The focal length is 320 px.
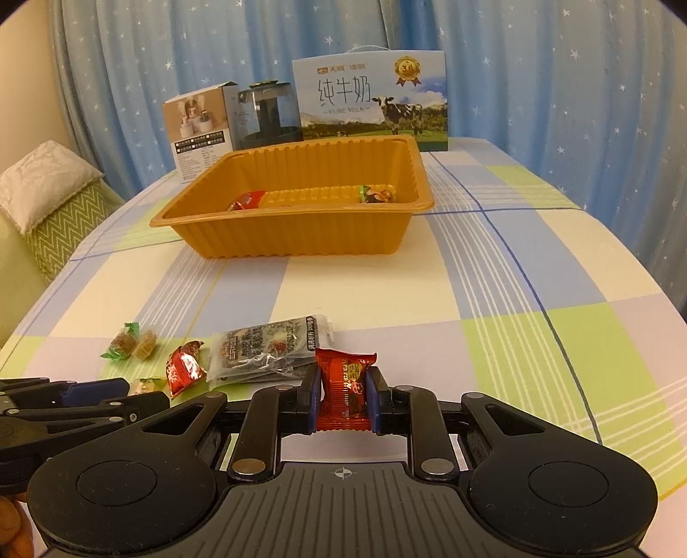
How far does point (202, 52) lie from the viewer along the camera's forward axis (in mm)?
709

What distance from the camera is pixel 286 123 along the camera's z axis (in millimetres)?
540

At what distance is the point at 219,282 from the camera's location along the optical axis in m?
0.298

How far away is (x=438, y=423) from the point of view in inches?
2.91

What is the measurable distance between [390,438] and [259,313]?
0.484 feet

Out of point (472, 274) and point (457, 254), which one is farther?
point (457, 254)

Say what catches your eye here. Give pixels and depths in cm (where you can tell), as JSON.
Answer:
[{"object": "green sofa", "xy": [16, 275]}, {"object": "red candy packet", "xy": [345, 391], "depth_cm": 13.0}]

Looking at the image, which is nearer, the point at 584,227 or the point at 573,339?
the point at 573,339

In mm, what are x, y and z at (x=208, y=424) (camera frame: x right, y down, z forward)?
(-34, 32, 72)

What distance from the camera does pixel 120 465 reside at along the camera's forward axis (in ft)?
0.157

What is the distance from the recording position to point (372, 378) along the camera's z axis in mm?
118

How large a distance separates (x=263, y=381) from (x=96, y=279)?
32.5 centimetres

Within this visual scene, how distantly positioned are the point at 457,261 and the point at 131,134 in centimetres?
133.9

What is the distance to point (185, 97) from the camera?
18.84 inches

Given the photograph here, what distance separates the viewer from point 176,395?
0.187 m

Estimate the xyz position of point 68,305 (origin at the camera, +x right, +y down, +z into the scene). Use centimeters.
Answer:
(-35.6, 1.2, 30.6)

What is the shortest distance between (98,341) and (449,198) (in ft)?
1.415

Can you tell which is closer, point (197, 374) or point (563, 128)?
point (197, 374)
